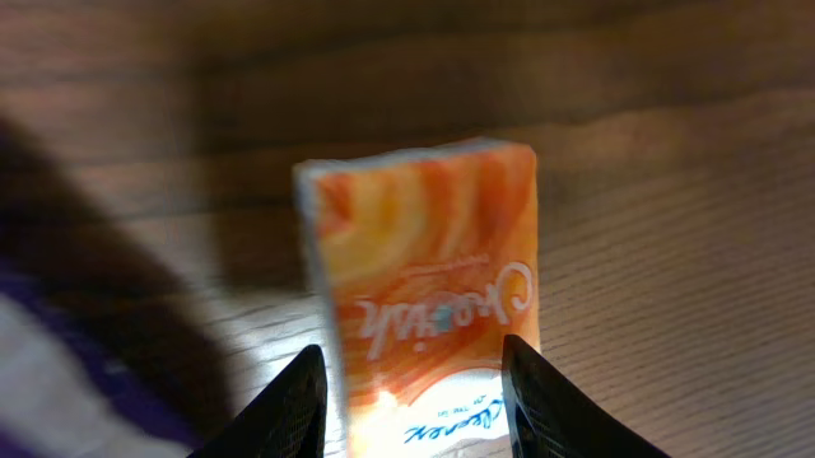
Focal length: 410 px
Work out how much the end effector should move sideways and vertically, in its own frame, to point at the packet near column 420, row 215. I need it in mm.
right: 4 millimeters, up: 34 millimeters
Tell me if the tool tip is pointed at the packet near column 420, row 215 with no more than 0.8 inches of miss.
no
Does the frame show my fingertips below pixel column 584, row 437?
no
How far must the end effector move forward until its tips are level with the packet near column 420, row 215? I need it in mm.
about 16 millimeters
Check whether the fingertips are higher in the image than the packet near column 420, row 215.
no
